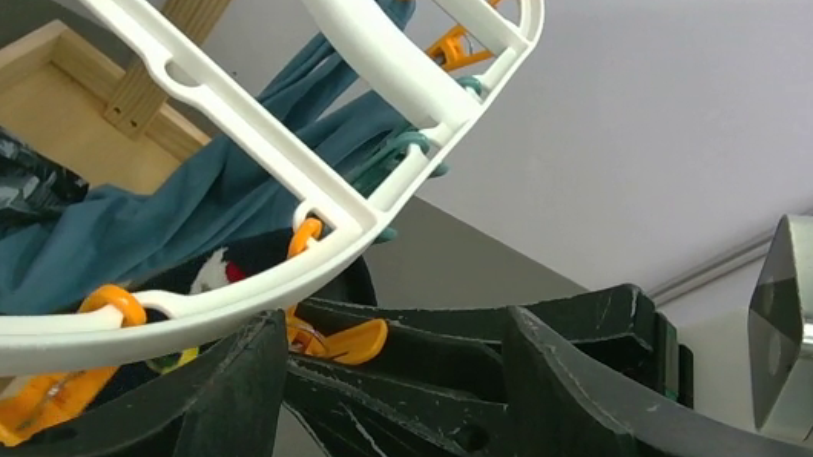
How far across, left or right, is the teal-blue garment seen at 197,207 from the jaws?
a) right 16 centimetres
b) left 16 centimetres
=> b)
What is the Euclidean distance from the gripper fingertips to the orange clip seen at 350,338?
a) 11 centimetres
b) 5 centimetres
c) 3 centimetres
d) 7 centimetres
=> b)
